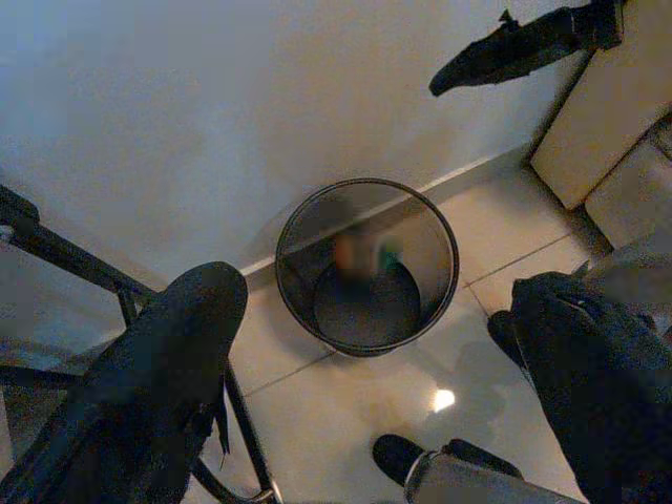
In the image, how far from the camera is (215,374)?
0.082 m

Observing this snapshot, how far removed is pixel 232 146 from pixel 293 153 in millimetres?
88

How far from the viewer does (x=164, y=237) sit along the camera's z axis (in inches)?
22.92

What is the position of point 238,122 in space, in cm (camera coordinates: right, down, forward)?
(-11.2, -14.2, 47.7)

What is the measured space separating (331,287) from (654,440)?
76.7 centimetres

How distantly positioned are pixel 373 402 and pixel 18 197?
599 millimetres

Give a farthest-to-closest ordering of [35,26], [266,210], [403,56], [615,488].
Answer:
[266,210] → [403,56] → [35,26] → [615,488]

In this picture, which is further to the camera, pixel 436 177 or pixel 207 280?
pixel 436 177

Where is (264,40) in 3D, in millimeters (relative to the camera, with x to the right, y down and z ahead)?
(-72, -200, 408)

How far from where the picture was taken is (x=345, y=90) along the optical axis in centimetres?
51.1

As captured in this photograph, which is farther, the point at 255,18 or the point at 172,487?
the point at 255,18

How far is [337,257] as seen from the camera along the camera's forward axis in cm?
83.2

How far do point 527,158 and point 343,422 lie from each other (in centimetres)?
66.3

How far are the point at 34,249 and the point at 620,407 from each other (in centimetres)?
46.5

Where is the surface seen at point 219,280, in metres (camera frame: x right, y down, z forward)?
(-0.024, 0.006, 0.088)

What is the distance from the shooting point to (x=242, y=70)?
0.425 metres

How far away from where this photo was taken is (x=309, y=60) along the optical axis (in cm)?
45.2

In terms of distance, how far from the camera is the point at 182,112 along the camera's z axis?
432 mm

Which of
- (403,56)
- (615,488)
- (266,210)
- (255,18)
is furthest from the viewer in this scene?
(266,210)

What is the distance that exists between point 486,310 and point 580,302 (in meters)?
0.768

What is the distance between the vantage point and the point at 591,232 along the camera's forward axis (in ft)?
2.740

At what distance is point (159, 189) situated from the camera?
0.502 meters

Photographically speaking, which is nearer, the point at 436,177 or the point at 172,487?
the point at 172,487
